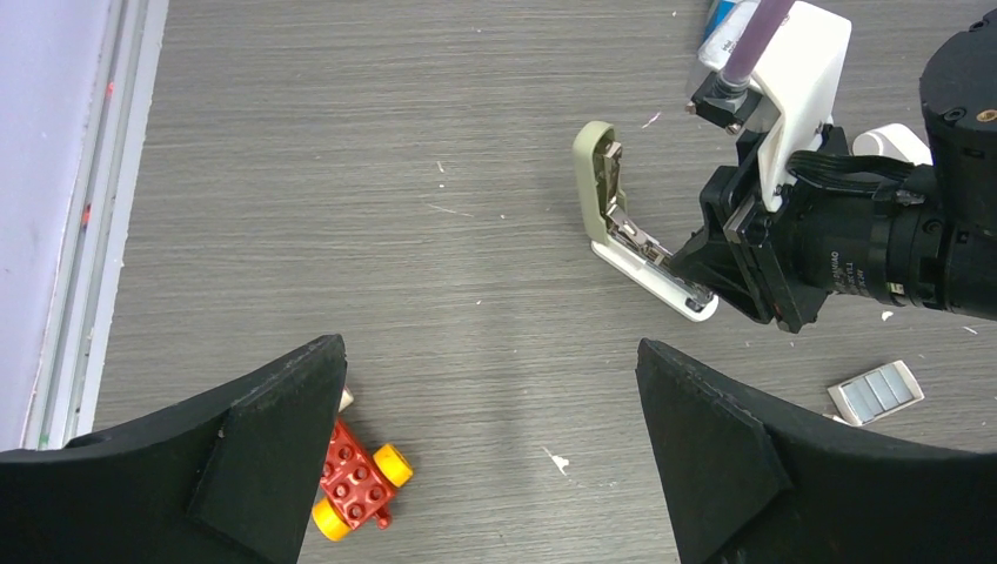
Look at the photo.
Q: Does the end effector need a leftward or rightward shift to align with the red-yellow toy brick seen at (355, 479)?
A: left
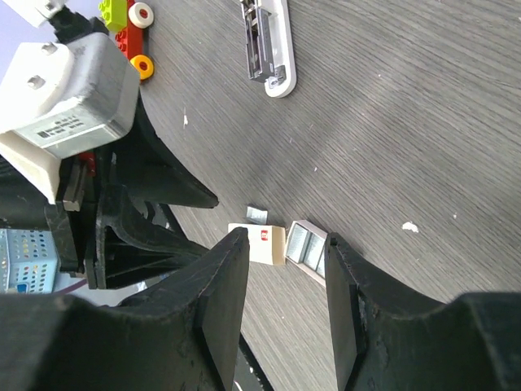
Q: Does the end effector need a leftward or rightward shift to align with the box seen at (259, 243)?
A: left
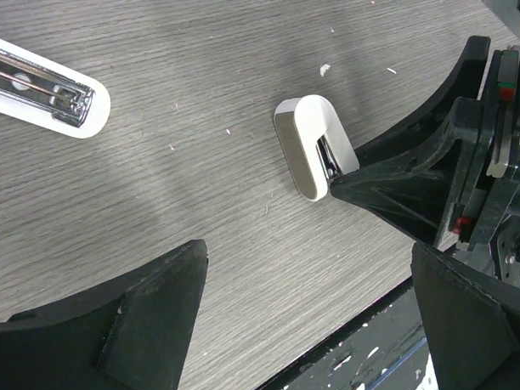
Q: Does the end effector need a leftward or rightward shift to align with the stapler seen at (26, 83)?
A: left
